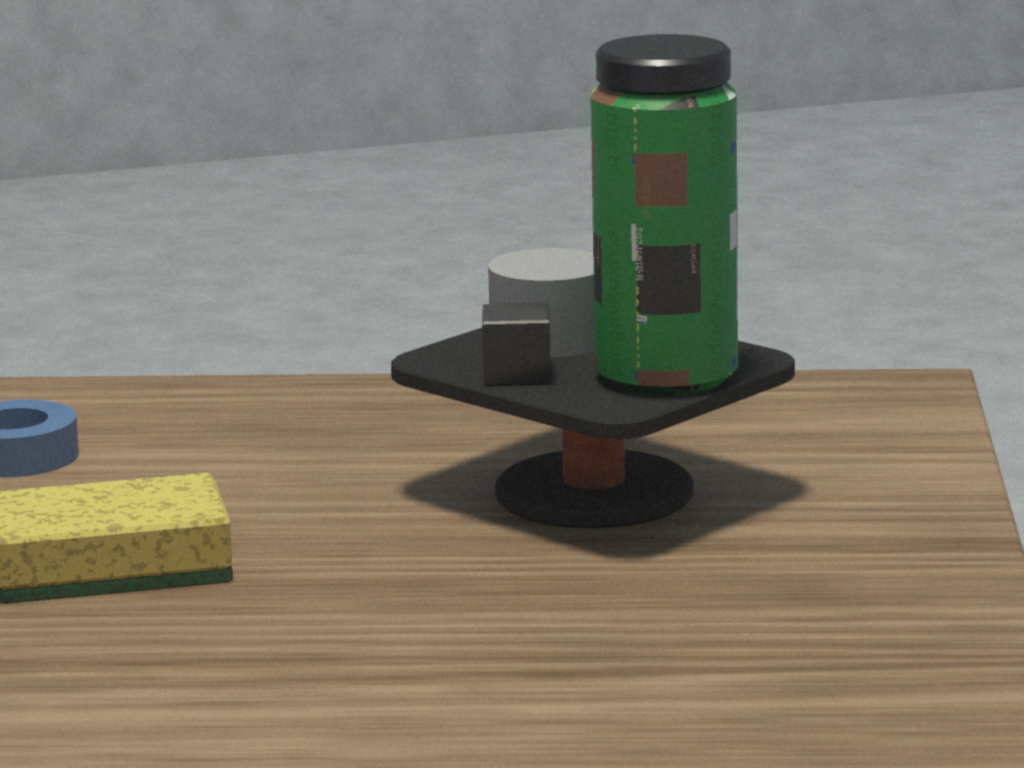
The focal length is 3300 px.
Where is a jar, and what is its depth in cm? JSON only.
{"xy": [664, 214], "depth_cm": 137.5}
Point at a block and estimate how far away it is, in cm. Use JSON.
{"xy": [516, 344], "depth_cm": 141.7}
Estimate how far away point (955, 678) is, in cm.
126.8
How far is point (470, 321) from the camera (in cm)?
398.1
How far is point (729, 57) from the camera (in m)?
1.379
